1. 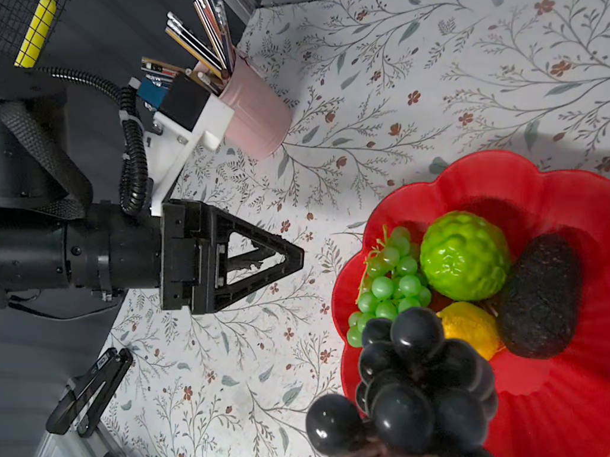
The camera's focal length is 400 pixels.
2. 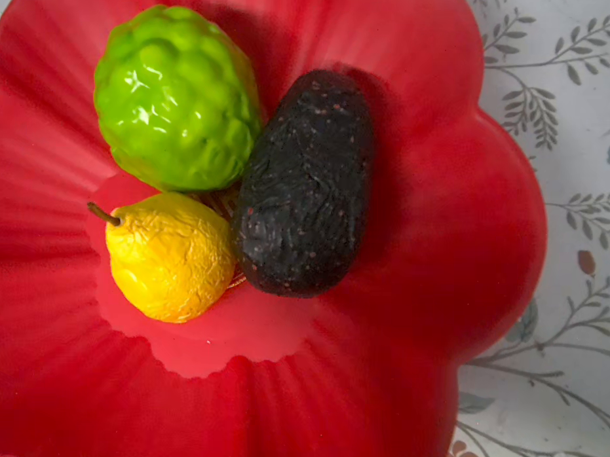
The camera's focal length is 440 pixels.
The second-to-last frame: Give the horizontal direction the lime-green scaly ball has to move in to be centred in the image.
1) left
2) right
1) left

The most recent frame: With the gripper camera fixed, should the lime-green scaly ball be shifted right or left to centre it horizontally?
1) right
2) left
1) right

